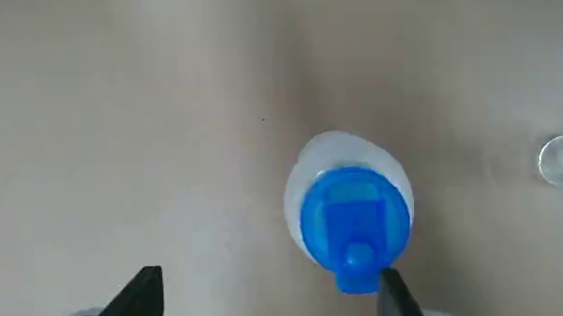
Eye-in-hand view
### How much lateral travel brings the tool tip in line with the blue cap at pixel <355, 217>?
Should be 4.2 cm right.

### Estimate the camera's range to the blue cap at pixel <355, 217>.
The blue cap at pixel <355, 217> sits about 19.9 cm away.

